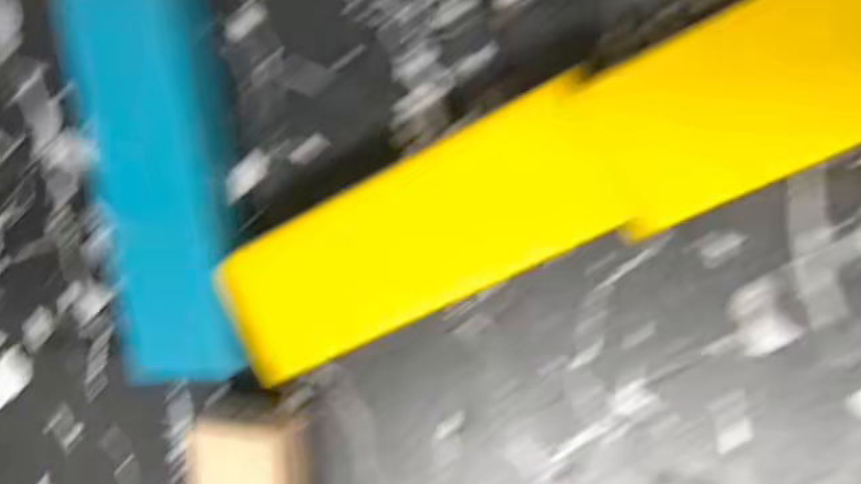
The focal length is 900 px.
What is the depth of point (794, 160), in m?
0.160
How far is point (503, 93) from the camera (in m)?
0.191
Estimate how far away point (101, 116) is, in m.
0.206
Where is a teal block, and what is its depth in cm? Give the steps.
Pixel: (132, 12)
Endpoints: (95, 188), (232, 158)
Apparent span = sqrt((232 - 95)^2 + (188 - 158)^2) = 140 px
Actual span: about 3.3 cm
Distance from the camera = focal length * actual span / apparent span = 900 * 3.3 / 140 = 21.2 cm
